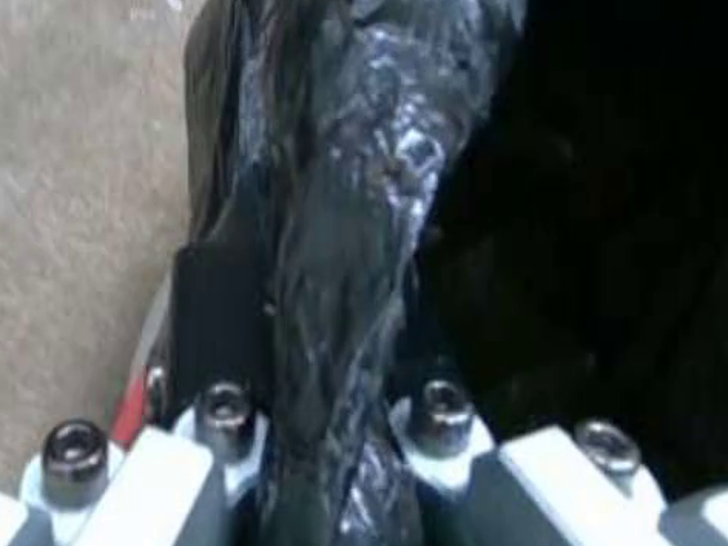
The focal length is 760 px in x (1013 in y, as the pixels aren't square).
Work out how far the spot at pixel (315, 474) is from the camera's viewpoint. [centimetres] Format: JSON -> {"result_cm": 9.3}
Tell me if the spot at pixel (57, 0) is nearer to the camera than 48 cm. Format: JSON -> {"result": true}
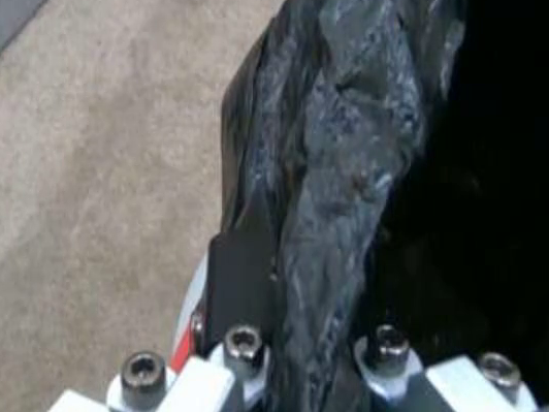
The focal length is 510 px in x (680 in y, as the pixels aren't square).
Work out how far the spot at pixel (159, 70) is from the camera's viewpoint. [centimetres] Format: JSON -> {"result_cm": 60.3}
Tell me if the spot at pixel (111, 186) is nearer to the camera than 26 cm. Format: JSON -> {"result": false}
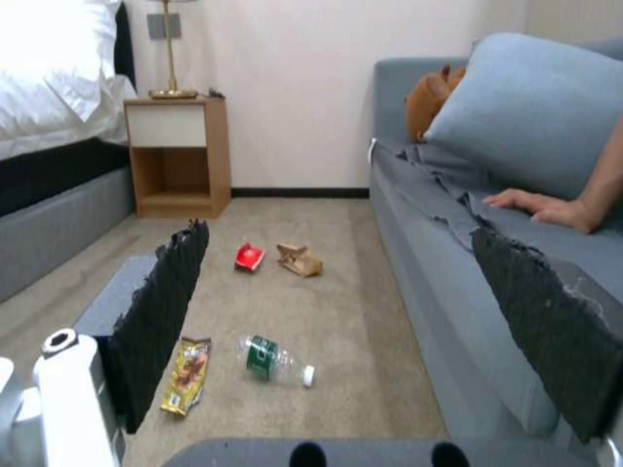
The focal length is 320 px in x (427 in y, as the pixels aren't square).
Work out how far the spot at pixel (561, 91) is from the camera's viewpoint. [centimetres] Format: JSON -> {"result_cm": 62.3}
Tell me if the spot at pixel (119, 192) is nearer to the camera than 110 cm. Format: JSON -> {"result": false}
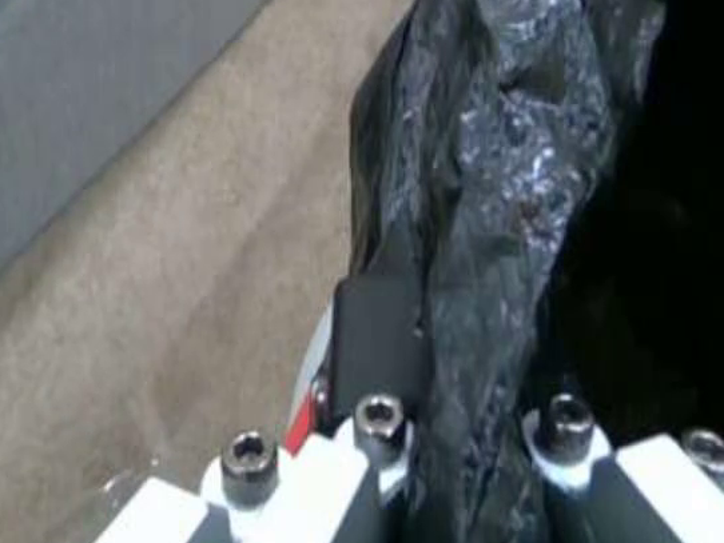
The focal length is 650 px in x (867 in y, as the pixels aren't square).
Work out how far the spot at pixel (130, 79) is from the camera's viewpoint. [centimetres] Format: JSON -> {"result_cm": 58.8}
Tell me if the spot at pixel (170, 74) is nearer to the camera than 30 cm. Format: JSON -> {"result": false}
